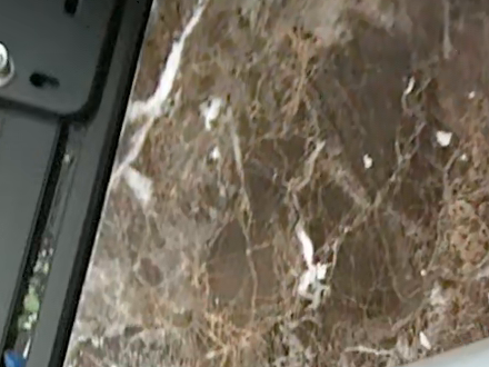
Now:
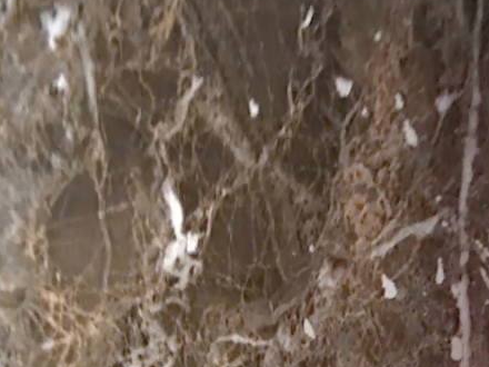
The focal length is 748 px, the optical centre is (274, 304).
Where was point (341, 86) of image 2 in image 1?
[441, 137]
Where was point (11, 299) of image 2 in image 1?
[182, 319]
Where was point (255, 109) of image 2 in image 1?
[368, 162]
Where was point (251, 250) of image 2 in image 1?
[370, 276]
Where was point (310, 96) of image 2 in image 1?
[415, 147]
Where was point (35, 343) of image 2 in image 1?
[200, 353]
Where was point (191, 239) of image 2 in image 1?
[320, 268]
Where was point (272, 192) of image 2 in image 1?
[386, 228]
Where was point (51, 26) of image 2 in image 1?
[207, 112]
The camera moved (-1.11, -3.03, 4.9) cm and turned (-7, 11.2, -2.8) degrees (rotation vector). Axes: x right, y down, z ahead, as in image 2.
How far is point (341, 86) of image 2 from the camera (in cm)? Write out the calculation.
Match in image 1: (441, 137)
Lens distortion: small, but non-square pixels can throw off triangulation
Depth ~ 26.9 cm
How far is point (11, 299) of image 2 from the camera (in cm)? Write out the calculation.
Match in image 1: (182, 319)
Lens distortion: small
Corrected for the turn = (182, 319) rotated by (7, -11.2, 2.8) degrees = (28, 217)
Disparity in y = 217 - 299 = -82 px
Pixels from centre = 217 - 304 = -87 px
Depth = (focal length * move down - pixels from centre * move ahead) / disparity = (748 * (-3.03) - (-87) * 4.9) / (-82) = (-2266.44 - (-426.3)) / (-82) = -1840.14 / (-82) = 22.4 cm
